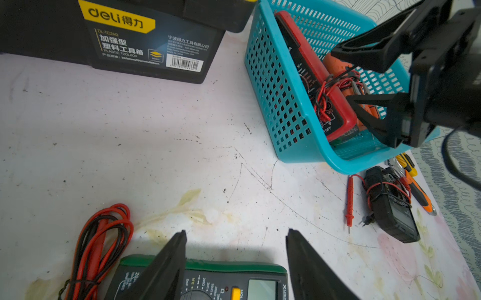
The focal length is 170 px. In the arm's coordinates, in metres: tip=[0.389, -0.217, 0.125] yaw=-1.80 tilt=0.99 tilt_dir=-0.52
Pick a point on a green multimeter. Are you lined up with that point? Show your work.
Green multimeter: at (214, 280)
Spot straight below the gripper: (198, 238)
Gap right in the image ≈ 0.013 m
Gap up in the image ≈ -0.032 m
Image right, in the arm's axes = (cos(yaw), sin(yaw)) = (cos(-1.80), sin(-1.80)) = (-0.227, -0.974)
Image up, in the arm's axes = (-sin(yaw), cos(yaw)) = (0.974, -0.227)
Move = gap right * image right + gap up * image up = 0.013 * (-0.227, -0.974) + (-0.032) * (0.974, -0.227) = (-0.034, -0.005) m
Goal = tip + move = (0.389, -0.217) + (-0.034, -0.005) = (0.355, -0.222) m
Length of the move = sqrt((-0.034)^2 + (-0.005)^2) = 0.034 m
Lined up (within 0.02 m)? 0.034 >= 0.02, so no
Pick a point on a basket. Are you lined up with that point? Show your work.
Basket: at (329, 23)
Spot straight below the gripper: (198, 238)
Gap right in the image ≈ 0.190 m
Gap up in the image ≈ 0.335 m
Image right, in the arm's axes = (cos(yaw), sin(yaw)) = (cos(-1.80), sin(-1.80)) = (-0.227, -0.974)
Image up, in the arm's axes = (-sin(yaw), cos(yaw)) = (0.974, -0.227)
Move = gap right * image right + gap up * image up = 0.190 * (-0.227, -0.974) + 0.335 * (0.974, -0.227) = (0.283, -0.261) m
Goal = tip + move = (0.389, -0.217) + (0.283, -0.261) = (0.672, -0.478) m
Length of the move = sqrt(0.283^2 + (-0.261)^2) = 0.385 m
Lined up (within 0.02 m)? 0.385 >= 0.02, so no
